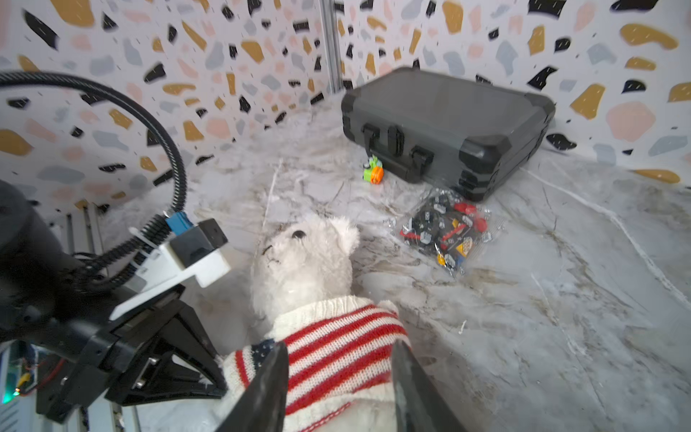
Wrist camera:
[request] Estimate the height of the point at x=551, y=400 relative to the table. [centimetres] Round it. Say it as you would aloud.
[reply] zero centimetres
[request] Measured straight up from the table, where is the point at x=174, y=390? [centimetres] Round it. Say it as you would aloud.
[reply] seven centimetres
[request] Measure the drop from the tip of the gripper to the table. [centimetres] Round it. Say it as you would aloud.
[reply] nineteen centimetres
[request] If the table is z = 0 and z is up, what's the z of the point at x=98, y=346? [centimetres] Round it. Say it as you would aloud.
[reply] fourteen centimetres
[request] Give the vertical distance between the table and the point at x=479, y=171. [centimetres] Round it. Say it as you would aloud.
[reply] seven centimetres
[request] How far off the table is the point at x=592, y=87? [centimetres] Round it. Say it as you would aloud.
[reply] nine centimetres
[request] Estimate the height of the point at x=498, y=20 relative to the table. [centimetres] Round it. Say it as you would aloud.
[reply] eighteen centimetres
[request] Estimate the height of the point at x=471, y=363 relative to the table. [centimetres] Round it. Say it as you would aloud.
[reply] zero centimetres
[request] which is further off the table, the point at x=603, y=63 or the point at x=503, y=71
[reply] the point at x=603, y=63
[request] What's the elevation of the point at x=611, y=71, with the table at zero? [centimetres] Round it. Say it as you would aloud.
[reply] twelve centimetres
